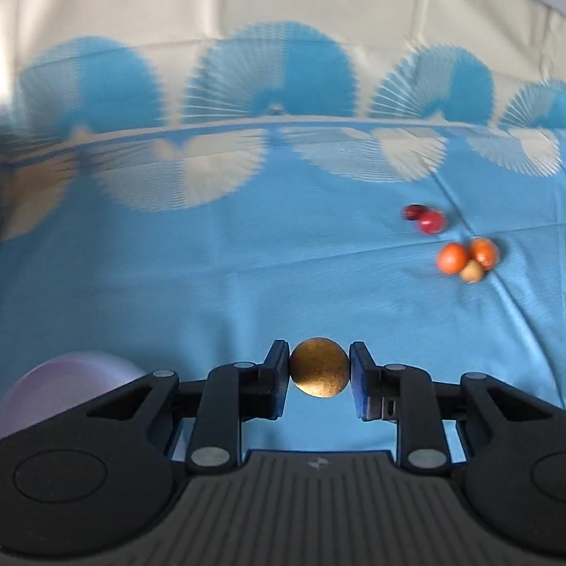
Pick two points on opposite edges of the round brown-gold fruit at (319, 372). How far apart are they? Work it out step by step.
Physical size ≈ 2.3 cm
Opposite edges: (319, 337), (319, 398)
Size in pixels = 398 - 337 = 61 px
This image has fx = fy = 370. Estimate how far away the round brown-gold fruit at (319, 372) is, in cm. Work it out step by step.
Depth = focal length · physical size / size in pixels = 370 · 2.3 / 61 = 14.0 cm
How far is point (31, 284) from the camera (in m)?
0.34
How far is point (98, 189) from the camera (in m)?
0.44
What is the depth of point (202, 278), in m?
0.38
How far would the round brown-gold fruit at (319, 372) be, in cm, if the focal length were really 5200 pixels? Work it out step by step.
Depth = focal length · physical size / size in pixels = 5200 · 2.3 / 61 = 196.1 cm
